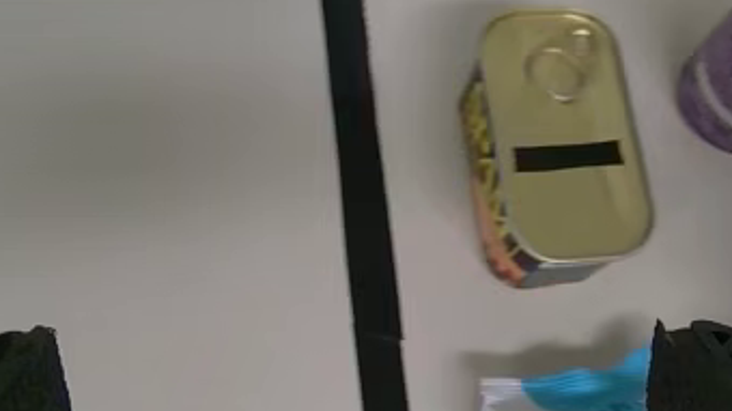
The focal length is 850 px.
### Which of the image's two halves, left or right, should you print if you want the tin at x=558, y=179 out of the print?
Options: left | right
left

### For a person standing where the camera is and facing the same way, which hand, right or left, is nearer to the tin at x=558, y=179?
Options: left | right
right

